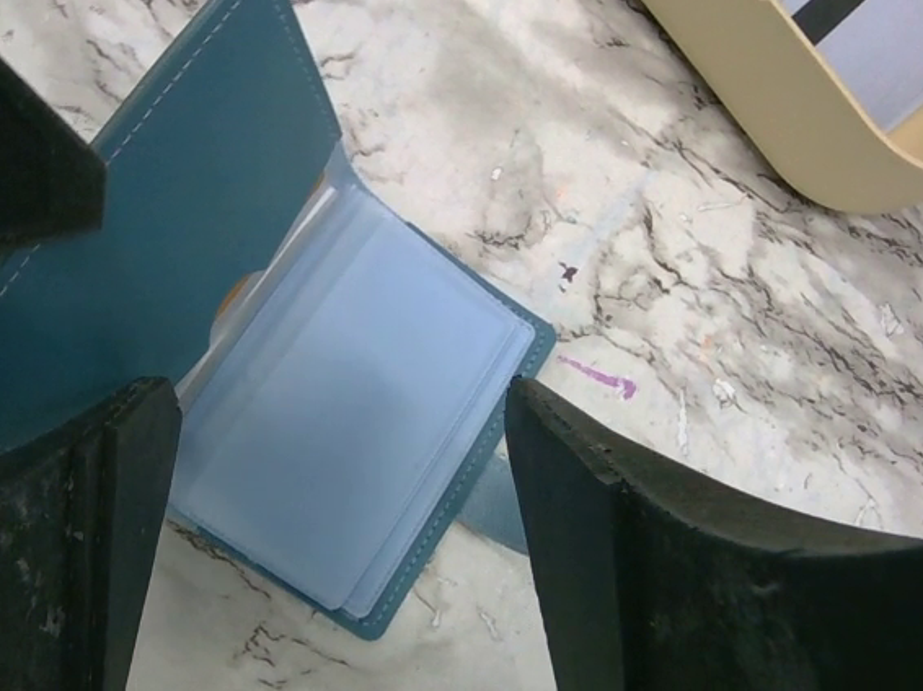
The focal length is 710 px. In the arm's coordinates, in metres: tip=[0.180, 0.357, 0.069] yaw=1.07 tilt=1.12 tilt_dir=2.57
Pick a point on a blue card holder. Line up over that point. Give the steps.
Blue card holder: at (87, 312)
Going straight down, the gripper lands at: (321, 413)
Gap right in the image ≈ -0.048 m
Gap up in the image ≈ 0.013 m
Image right, in the arm's axes = (cos(yaw), sin(yaw)) = (cos(1.07), sin(1.07)) = (0.480, 0.877)
Image up, in the arm's axes = (-sin(yaw), cos(yaw)) = (-0.877, 0.480)
Move = gap right * image right + gap up * image up = -0.048 * (0.480, 0.877) + 0.013 * (-0.877, 0.480) = (-0.034, -0.036) m
Goal = tip + move = (0.180, 0.357) + (-0.034, -0.036) = (0.146, 0.321) m
Distance to move = sqrt((-0.034)^2 + (-0.036)^2) = 0.050 m
Lined up already (within 0.02 m)? 0.050 >= 0.02, so no
